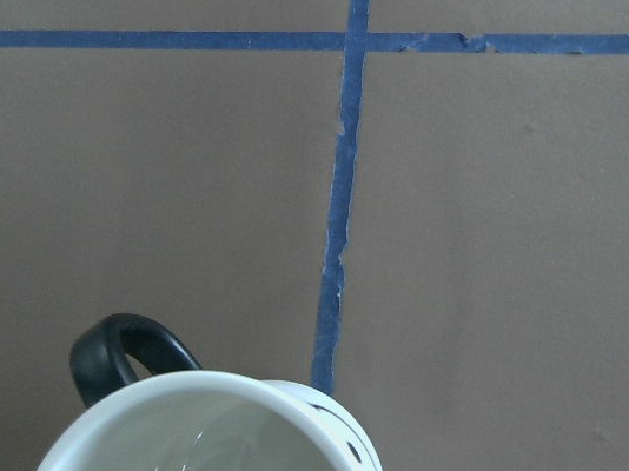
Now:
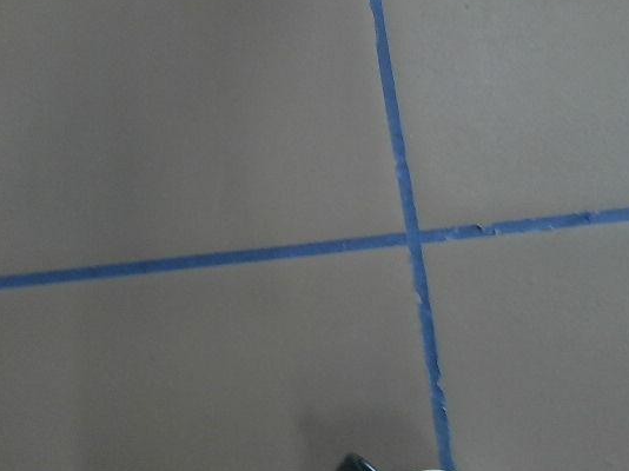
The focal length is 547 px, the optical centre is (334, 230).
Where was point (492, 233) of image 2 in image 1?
[482, 49]
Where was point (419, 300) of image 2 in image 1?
[342, 131]
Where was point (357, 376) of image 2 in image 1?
[222, 225]
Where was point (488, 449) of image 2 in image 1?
[394, 372]
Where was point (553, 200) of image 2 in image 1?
[591, 12]
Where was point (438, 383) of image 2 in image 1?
[340, 256]
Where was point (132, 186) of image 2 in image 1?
out of view
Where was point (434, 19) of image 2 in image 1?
out of view
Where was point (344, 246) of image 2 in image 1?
[251, 41]
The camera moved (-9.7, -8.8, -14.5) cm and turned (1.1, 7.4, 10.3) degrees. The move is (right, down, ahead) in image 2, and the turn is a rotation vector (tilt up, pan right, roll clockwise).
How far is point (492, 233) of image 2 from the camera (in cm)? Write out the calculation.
In image 1: (482, 49)
Lens distortion: small
Without the rotation = (482, 49) rotated by (-1.1, -7.4, -10.3) degrees = (376, 48)
Parallax in y = 48 - 233 = -185 px
Pixels from centre = 48 - 230 = -182 px
Depth = (focal length * move down - pixels from centre * move ahead) / parallax = (547 * (-8.8) - (-182) * (-14.5)) / (-185) = (-4813.6 - 2639) / (-185) = -7452.6 / (-185) = 40.3 cm
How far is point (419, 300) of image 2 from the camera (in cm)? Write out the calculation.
In image 1: (342, 131)
Lens distortion: small
Without the rotation = (342, 131) rotated by (-1.1, -7.4, -10.3) degrees = (254, 148)
Parallax in x = 254 - 419 = -165 px
Pixels from centre = 254 - 334 = -80 px
Depth = (focal length * move right - pixels from centre * move ahead) / parallax = (547 * (-9.7) - (-80) * (-14.5)) / (-165) = (-5305.9 - 1160) / (-165) = -6465.9 / (-165) = 39.2 cm
